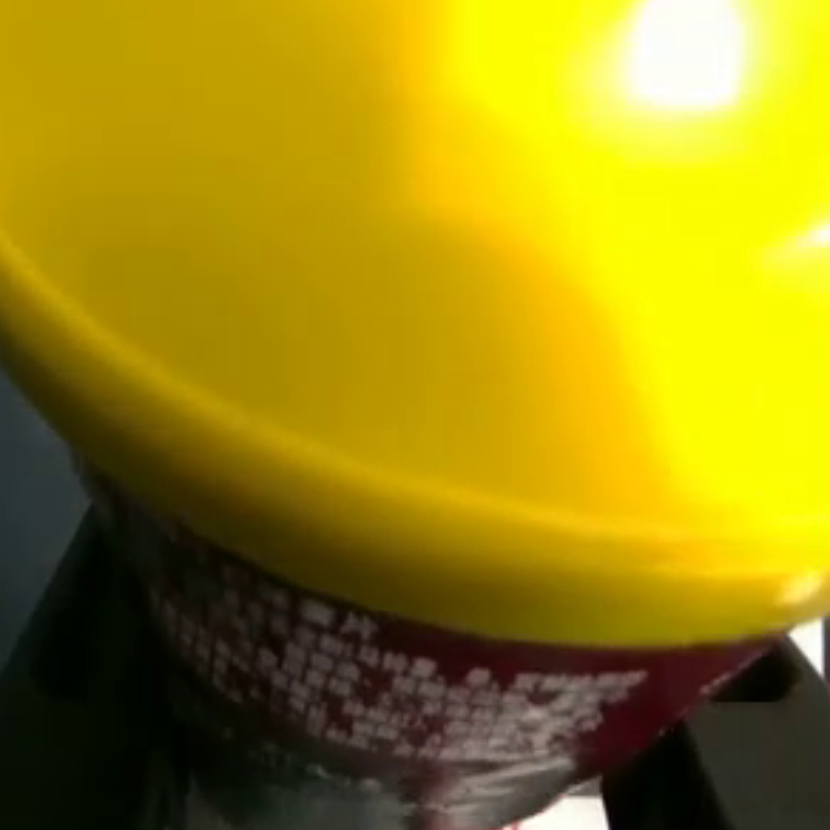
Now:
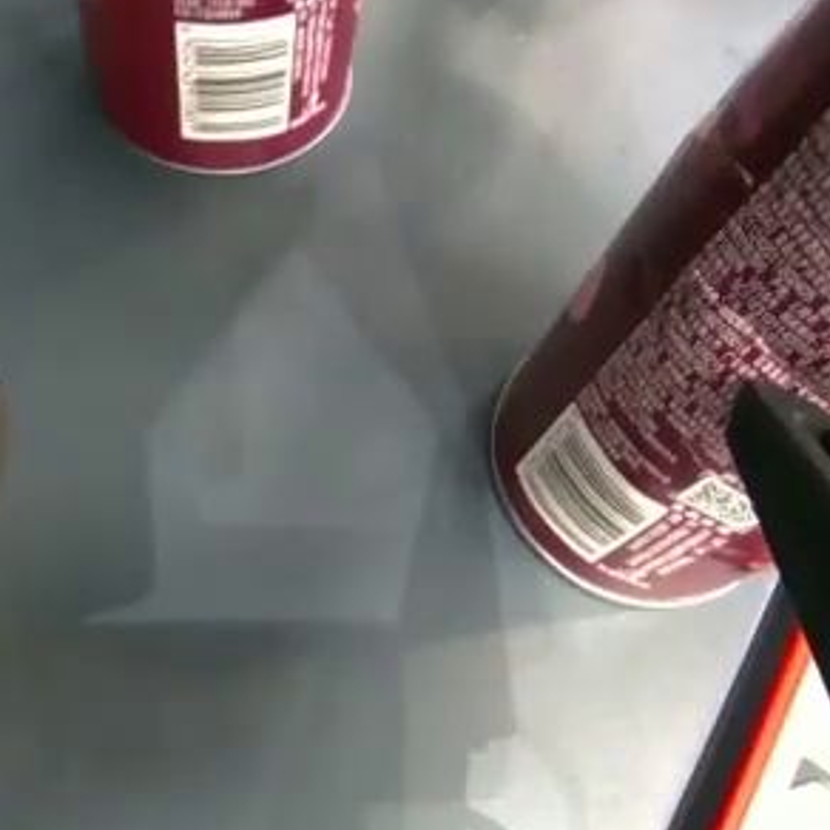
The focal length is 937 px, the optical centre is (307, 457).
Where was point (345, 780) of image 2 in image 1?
out of view
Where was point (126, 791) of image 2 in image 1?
out of view
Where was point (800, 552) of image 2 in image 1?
on the gripper
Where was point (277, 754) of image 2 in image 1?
out of view
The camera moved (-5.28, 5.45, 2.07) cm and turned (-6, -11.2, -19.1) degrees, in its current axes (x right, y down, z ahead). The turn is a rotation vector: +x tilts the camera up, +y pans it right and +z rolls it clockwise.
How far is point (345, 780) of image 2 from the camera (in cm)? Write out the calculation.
In image 1: out of view, so can't triangulate
Depth ≈ 18.2 cm
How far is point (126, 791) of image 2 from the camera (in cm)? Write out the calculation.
In image 1: out of view, so can't triangulate
Depth ≈ 17.8 cm
